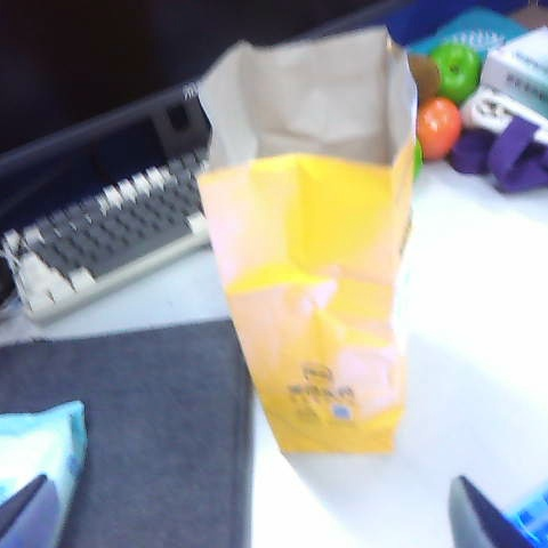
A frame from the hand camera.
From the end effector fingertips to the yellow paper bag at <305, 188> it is 17 cm.
